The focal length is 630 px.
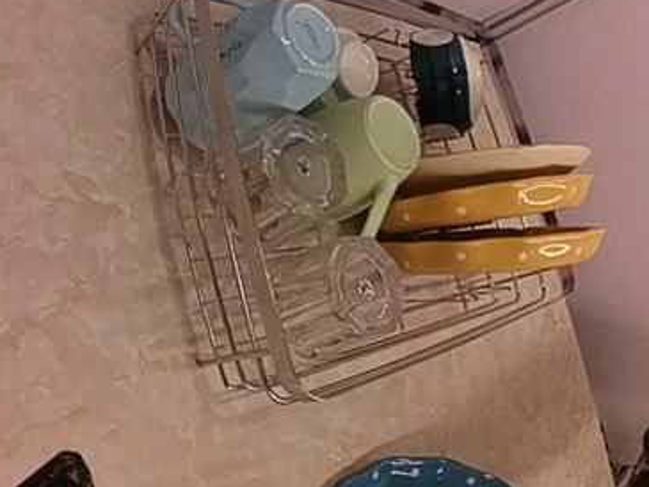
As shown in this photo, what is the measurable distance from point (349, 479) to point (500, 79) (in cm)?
70.5

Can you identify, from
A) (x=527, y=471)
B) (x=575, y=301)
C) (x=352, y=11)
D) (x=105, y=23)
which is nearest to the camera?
(x=105, y=23)

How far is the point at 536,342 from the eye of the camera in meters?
0.76

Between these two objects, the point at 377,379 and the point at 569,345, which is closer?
the point at 377,379

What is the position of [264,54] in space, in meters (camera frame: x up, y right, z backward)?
(0.113, -0.037, -0.366)

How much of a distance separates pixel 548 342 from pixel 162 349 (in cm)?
54.7

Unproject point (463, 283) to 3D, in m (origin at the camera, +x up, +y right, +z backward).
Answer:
(-0.044, 0.147, -0.659)

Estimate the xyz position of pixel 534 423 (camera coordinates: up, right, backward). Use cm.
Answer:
(-21.9, 24.6, -70.1)

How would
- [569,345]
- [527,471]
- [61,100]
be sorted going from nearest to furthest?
[61,100]
[527,471]
[569,345]

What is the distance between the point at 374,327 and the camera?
14.96 inches

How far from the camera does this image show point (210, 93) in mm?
358

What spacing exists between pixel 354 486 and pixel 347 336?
153mm

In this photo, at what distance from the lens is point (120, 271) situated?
1.297 ft

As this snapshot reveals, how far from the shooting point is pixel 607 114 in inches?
33.59

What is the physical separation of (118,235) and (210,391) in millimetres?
122

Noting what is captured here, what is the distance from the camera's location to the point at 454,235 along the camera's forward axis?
47.0cm

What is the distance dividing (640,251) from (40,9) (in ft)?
2.71

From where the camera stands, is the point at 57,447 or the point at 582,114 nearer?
the point at 57,447

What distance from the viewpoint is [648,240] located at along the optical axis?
2.734 ft

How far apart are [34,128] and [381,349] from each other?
331 millimetres

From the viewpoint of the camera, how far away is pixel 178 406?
398 millimetres

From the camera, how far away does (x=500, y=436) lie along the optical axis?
645mm

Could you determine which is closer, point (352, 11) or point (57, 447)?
point (57, 447)
